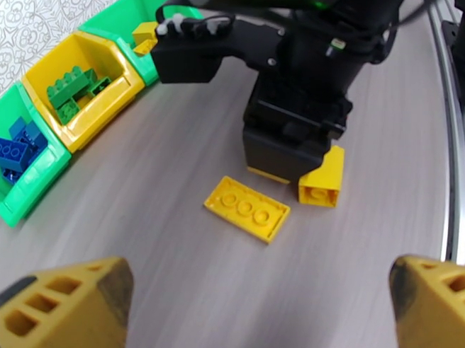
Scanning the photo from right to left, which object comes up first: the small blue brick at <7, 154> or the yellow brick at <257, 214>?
the yellow brick
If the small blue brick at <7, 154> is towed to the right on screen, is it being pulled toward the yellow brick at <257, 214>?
yes
